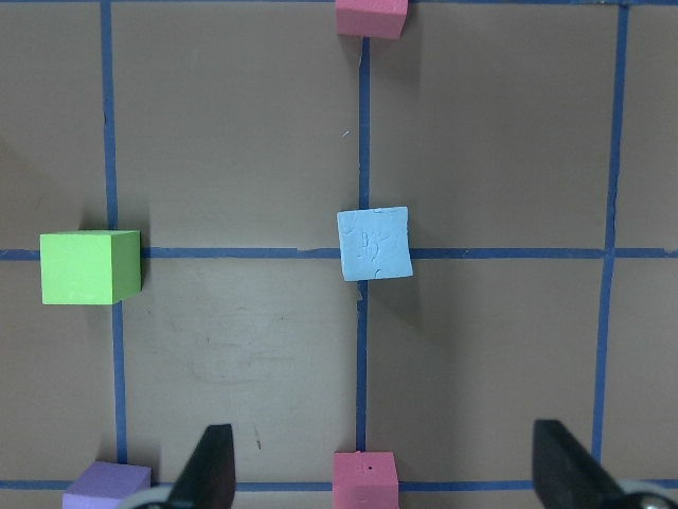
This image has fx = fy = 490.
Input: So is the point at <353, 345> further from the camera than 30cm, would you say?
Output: Yes
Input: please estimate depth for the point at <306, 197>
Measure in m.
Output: 0.474m
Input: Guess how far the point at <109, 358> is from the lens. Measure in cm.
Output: 48.7cm
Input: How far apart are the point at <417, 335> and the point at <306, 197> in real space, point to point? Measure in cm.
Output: 17.4cm
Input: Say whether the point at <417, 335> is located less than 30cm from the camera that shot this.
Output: No
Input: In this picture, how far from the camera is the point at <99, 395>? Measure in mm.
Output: 490mm
